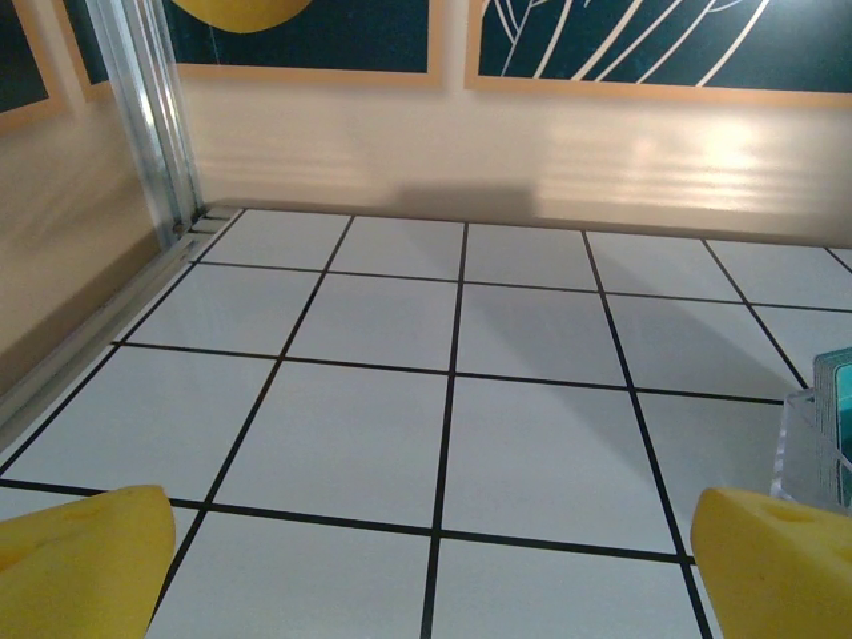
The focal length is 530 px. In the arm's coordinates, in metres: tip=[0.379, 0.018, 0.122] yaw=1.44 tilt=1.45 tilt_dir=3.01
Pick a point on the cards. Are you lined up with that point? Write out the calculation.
Cards: pixel (838, 420)
Spot straight below the gripper: below the picture
Gap right in the picture ≈ 0.150 m
Gap up in the picture ≈ 0.080 m
Picture right, in the arm's axes = (cos(yaw), sin(yaw)) = (cos(1.44), sin(1.44)) = (0.130, 0.991)
Picture up, in the arm's axes = (-sin(yaw), cos(yaw)) = (-0.991, 0.130)
Move = gap right × picture right + gap up × picture up = 0.150 × (0.130, 0.991) + 0.080 × (-0.991, 0.130) = (-0.060, 0.159) m
Target = tip + move = (0.379, 0.018) + (-0.060, 0.159) = (0.319, 0.177) m
Length of the move = √((-0.060)² + 0.159²) = 0.170 m
Lined up (within 0.02 m)? 0.170 ≥ 0.02, so no
